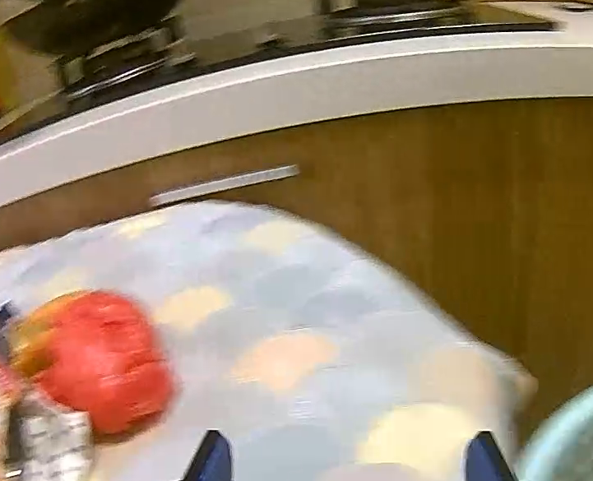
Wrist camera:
Given the white counter located at (355, 85) and pixel (545, 302), return the one farther from the camera. Not visible? Then just say 'absent'.
Answer: Pixel (545, 302)
camera to the pastel scale-pattern cloth located at (355, 446) distance pls
Not visible? Then just say 'absent'.
Answer: 21.6cm
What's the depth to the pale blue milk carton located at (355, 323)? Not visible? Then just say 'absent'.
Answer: absent
